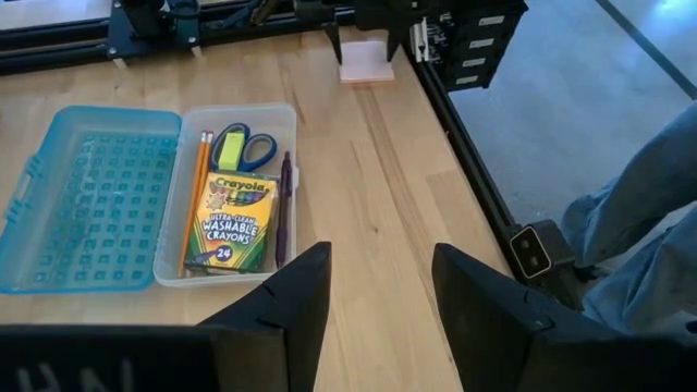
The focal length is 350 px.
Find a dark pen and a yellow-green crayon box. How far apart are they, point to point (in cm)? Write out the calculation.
Dark pen: at (282, 207), depth ≈ 37.6 cm
Yellow-green crayon box: at (233, 222), depth ≈ 34.7 cm
Gap across the image ≈ 4.5 cm
Depth gap = 37.6 − 34.7 = 2.9 cm
Distance = √(gap across the image² + depth gap²) = √(4.5² + 2.9²) = 5.4 cm
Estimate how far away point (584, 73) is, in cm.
169.7
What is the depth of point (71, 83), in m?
0.484
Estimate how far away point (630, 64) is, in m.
1.740
